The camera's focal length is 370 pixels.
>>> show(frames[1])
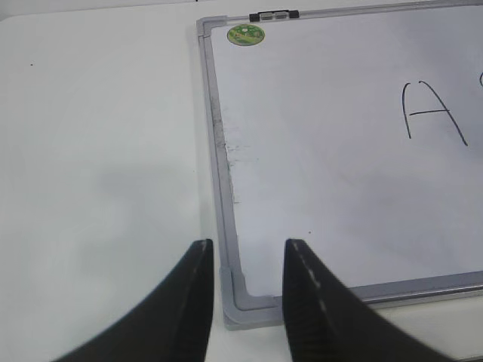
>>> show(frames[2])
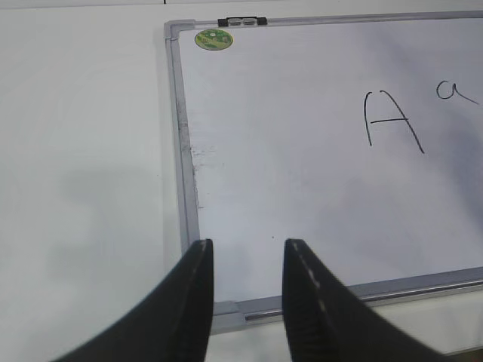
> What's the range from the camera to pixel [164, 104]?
461 mm
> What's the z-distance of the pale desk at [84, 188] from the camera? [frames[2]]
377 mm
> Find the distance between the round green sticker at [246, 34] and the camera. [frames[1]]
542 mm
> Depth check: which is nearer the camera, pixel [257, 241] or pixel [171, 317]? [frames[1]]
Pixel [171, 317]
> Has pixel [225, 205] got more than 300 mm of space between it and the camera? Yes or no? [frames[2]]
Yes
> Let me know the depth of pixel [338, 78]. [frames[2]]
499 mm
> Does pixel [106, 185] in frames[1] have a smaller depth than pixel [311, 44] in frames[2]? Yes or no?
Yes
